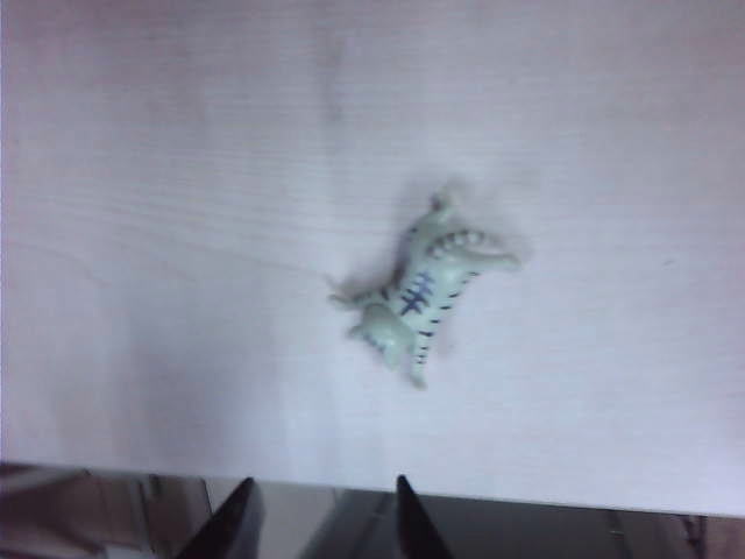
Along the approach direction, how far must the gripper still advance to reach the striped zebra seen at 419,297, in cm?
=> about 7 centimetres
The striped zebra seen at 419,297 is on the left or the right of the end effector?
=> right
